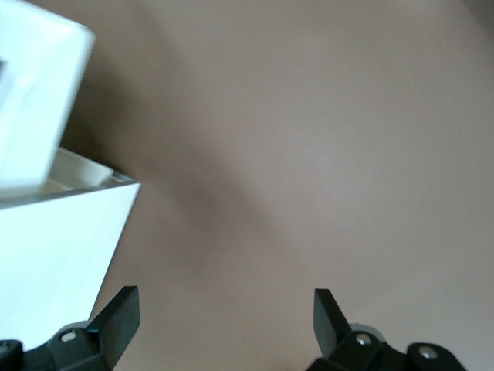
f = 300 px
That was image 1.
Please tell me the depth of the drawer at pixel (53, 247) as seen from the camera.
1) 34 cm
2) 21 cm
1) 34 cm
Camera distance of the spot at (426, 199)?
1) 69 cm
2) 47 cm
2) 47 cm
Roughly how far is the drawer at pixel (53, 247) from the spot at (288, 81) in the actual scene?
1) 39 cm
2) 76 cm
1) 39 cm
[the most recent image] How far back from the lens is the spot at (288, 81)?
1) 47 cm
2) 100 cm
1) 47 cm
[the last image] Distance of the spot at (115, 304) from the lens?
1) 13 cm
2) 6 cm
1) 13 cm
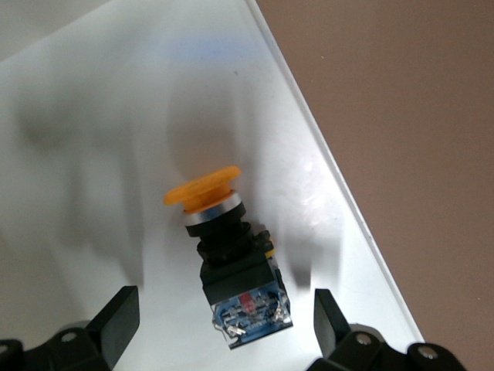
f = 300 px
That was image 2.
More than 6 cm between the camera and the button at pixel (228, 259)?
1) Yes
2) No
1) Yes
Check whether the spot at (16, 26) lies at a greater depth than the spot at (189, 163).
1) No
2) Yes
2) Yes
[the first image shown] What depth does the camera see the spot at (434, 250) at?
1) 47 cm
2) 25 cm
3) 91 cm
1) 47 cm
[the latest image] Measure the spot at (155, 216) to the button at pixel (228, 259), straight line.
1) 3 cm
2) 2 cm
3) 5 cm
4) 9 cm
3) 5 cm
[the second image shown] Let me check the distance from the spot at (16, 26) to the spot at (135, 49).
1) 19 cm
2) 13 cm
2) 13 cm
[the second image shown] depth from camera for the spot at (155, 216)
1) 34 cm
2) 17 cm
2) 17 cm
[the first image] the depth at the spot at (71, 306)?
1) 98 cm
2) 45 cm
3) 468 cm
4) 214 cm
2) 45 cm
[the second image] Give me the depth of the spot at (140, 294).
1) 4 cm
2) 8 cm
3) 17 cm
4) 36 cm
3) 17 cm
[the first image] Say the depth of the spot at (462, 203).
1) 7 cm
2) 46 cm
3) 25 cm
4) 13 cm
2) 46 cm
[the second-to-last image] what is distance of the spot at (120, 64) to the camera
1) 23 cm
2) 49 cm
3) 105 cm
2) 49 cm
